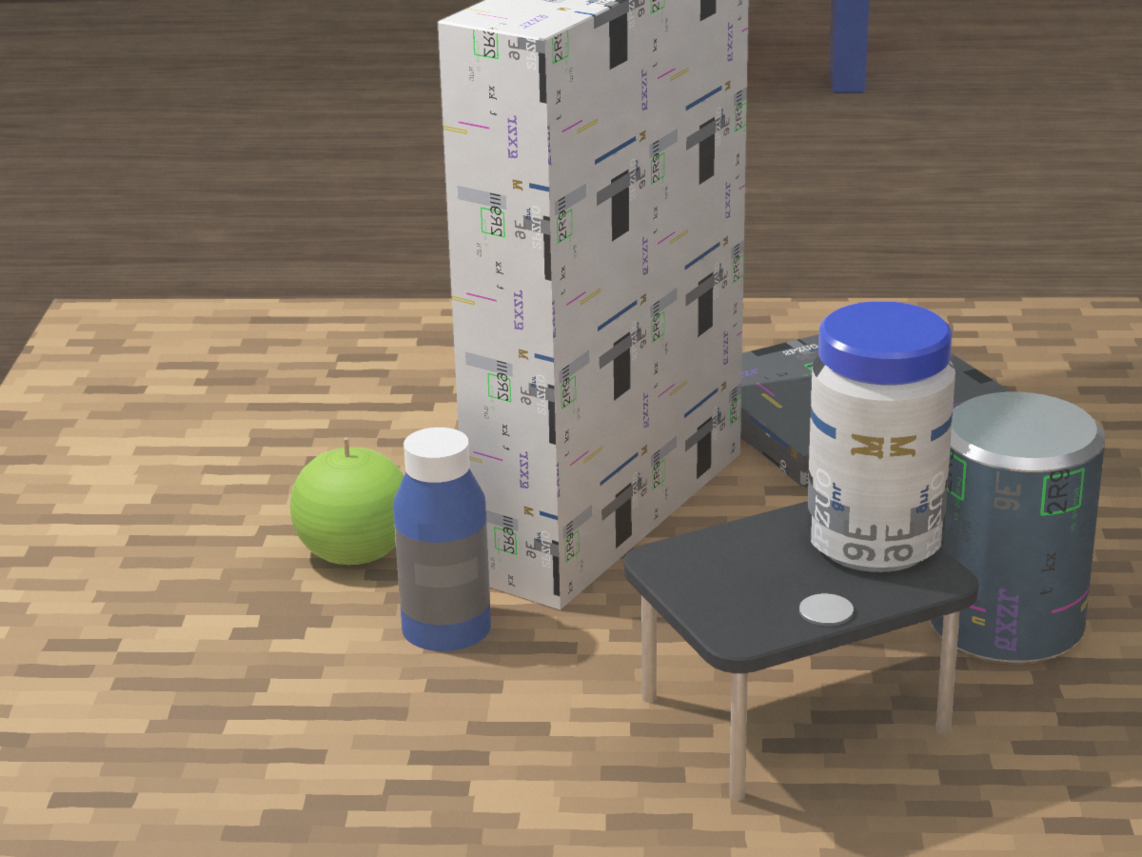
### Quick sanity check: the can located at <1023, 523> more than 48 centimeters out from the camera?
yes

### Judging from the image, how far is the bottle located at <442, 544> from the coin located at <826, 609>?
My estimate is 19.3 centimeters.

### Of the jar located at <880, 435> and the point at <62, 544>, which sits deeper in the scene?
It would be the point at <62, 544>.

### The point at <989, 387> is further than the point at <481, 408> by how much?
The point at <989, 387> is 18.8 centimeters farther back.

